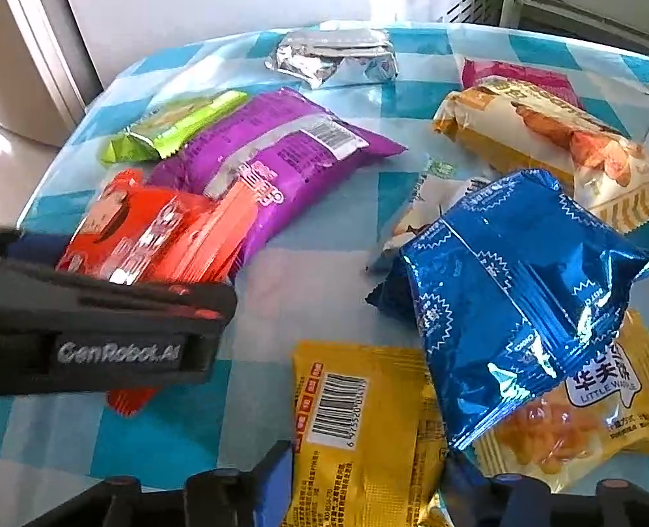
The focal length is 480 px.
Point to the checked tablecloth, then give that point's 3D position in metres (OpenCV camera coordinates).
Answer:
(265, 284), at (-0.026, 0.009, 0.212)

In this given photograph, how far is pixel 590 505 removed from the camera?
7.0cm

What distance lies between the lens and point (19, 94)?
2.468 ft

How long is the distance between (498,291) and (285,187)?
0.115 m

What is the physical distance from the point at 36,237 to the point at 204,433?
4.58 inches

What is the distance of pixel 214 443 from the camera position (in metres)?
0.170

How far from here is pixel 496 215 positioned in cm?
14.3

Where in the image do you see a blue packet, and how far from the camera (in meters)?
[519, 297], 0.128 meters

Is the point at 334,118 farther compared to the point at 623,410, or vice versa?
the point at 334,118

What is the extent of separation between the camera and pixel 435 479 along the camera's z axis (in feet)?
0.389

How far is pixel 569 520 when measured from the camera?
0.070 meters

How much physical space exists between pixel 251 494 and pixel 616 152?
193mm

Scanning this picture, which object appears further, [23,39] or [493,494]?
[23,39]

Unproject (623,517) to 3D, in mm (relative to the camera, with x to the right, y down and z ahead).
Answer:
(49, 41, 61)

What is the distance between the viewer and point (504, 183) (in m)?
0.149

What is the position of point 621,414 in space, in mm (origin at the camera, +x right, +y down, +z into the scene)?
(104, 51, 141)

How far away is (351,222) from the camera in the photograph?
22.9 cm

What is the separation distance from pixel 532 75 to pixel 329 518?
0.994ft

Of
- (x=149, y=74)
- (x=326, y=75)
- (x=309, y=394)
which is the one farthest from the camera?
(x=149, y=74)

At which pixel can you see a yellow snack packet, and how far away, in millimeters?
(362, 439), 129 millimeters
